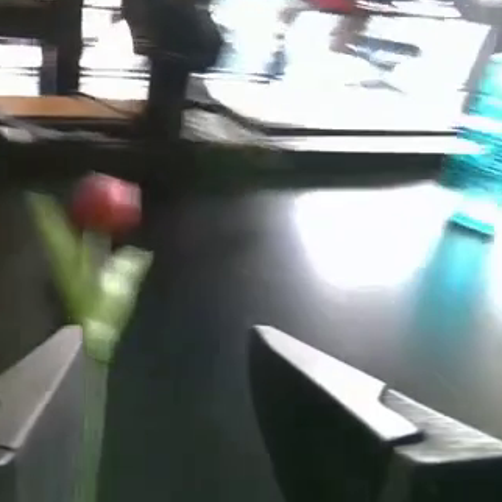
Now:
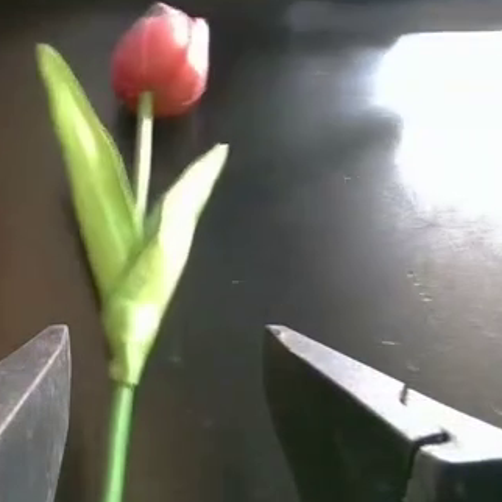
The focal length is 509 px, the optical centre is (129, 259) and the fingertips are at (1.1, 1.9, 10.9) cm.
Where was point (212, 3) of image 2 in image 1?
[143, 175]
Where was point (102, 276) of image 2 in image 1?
[75, 309]
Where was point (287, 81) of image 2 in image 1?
[189, 214]
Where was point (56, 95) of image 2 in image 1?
[41, 217]
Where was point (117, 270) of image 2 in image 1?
[89, 305]
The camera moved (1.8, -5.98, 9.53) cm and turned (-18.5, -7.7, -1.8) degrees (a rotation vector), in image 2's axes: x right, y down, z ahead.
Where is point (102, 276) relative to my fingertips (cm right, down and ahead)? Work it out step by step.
Same point in image 1: (75, 309)
Lens distortion: small
Without the rotation = (75, 309) rotated by (18.5, 7.7, 1.8) degrees = (145, 142)
Shift in y = 142 - 276 = -134 px
Pixels from centre = 142 - 259 = -117 px
Depth = (focal length × move down - pixels from centre × move ahead) / shift = (509 × (-5.98) - (-117) × 9.53) / (-134) = (-3043.82 - (-1115.01)) / (-134) = -1928.81 / (-134) = 14.4 cm
Right of the camera = (x - centre x) × depth / focal length = (102 - 129) × 14.4 / 509 = -0.8 cm
Down from the camera = (y - centre y) × depth / focal length = (276 - 259) × 14.4 / 509 = 0.5 cm
From the fingertips = (right, down, depth) - fingertips = (-0.8, 0.5, 14.4) - (1.1, 1.9, 10.9) = (-1.9, -1.4, 3.5) cm
Would closing now pinch that exact spot? no
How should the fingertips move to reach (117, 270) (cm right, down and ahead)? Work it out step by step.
Same point in image 1: (89, 305)
Lens distortion: small
Without the rotation = (89, 305) rotated by (18.5, 7.7, 1.8) degrees = (159, 138)
Shift in y = 138 - 270 = -132 px
Pixels from centre = 138 - 259 = -121 px
Depth = (focal length × move down - pixels from centre × move ahead) / shift = (509 × (-5.98) - (-121) × 9.53) / (-132) = (-3043.82 - (-1153.13)) / (-132) = -1890.69 / (-132) = 14.3 cm
Right of the camera = (x - centre x) × depth / focal length = (117 - 129) × 14.3 / 509 = -0.3 cm
Down from the camera = (y - centre y) × depth / focal length = (270 - 259) × 14.3 / 509 = 0.3 cm
From the fingertips = (right, down, depth) - fingertips = (-0.3, 0.3, 14.3) - (1.1, 1.9, 10.9) = (-1.4, -1.6, 3.4) cm
Would closing now pinch that exact spot? no
